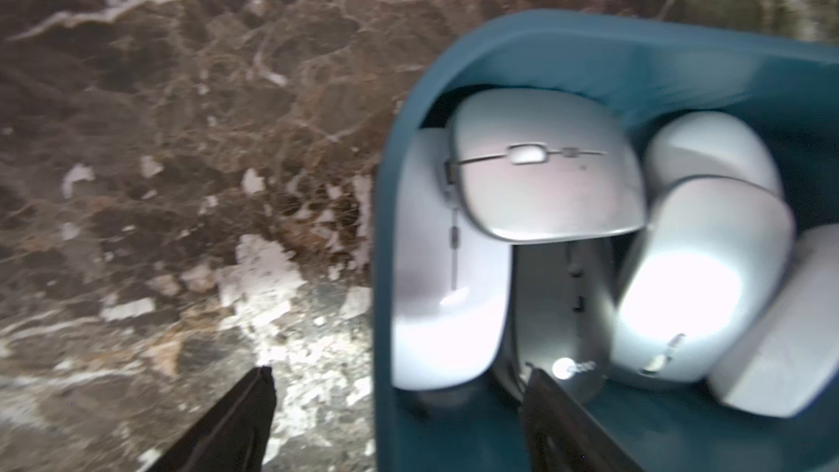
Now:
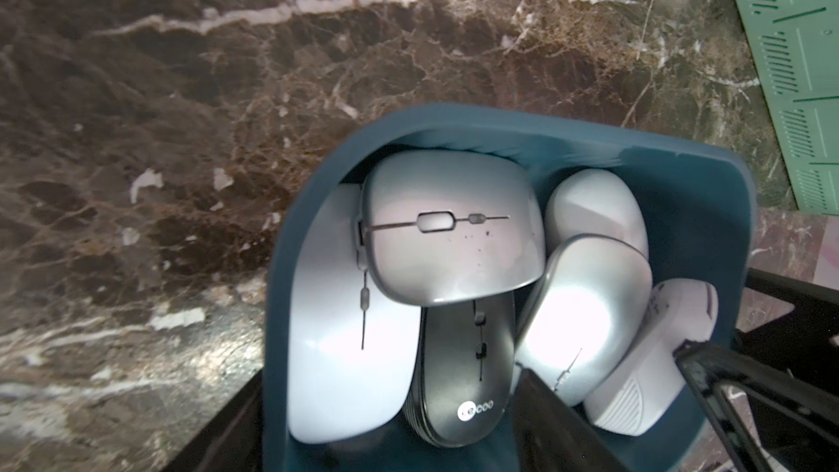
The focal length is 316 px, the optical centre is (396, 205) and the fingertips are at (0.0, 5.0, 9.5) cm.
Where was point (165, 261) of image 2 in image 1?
[107, 253]
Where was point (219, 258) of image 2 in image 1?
[159, 247]
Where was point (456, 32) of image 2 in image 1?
out of view
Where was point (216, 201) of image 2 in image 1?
[147, 189]
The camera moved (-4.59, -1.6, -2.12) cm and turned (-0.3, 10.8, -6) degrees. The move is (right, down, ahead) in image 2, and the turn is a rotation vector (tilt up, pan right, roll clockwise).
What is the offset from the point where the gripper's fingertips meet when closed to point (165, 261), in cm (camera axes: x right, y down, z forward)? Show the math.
In image 1: (107, 253)
Lens distortion: small
Without the rotation = (107, 253) rotated by (0.3, -10.8, 6) degrees = (-31, 221)
Shift in x = -31 - 165 = -196 px
Pixels from centre = -31 - 396 = -427 px
Depth = (focal length * move right - pixels from centre * move ahead) / shift = (316 * (-4.59) - (-427) * (-2.12)) / (-196) = (-1450.44 - 905.24) / (-196) = -2355.68 / (-196) = 12.0 cm
Right of the camera = (x - centre x) * depth / focal length = (165 - 396) * 12.0 / 316 = -8.8 cm
Down from the camera = (y - centre y) * depth / focal length = (261 - 205) * 12.0 / 316 = 2.1 cm
Offset = (right, down, depth) - fingertips = (-8.8, 2.1, 12.0) - (0.0, 5.0, 9.5) = (-8.8, -2.9, 2.5) cm
Between the fingers? no
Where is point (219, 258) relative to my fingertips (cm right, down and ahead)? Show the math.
In image 1: (159, 247)
Lens distortion: small
Without the rotation = (159, 247) rotated by (0.3, -10.8, 6) degrees = (45, 220)
Shift in x = 45 - 219 = -174 px
Pixels from centre = 45 - 396 = -351 px
Depth = (focal length * move right - pixels from centre * move ahead) / shift = (316 * (-4.59) - (-351) * (-2.12)) / (-174) = (-1450.44 - 744.12) / (-174) = -2194.56 / (-174) = 12.6 cm
Right of the camera = (x - centre x) * depth / focal length = (219 - 396) * 12.6 / 316 = -7.1 cm
Down from the camera = (y - centre y) * depth / focal length = (258 - 205) * 12.6 / 316 = 2.1 cm
Offset = (right, down, depth) - fingertips = (-7.1, 2.1, 12.6) - (0.0, 5.0, 9.5) = (-7.1, -2.9, 3.1) cm
Between the fingers? no
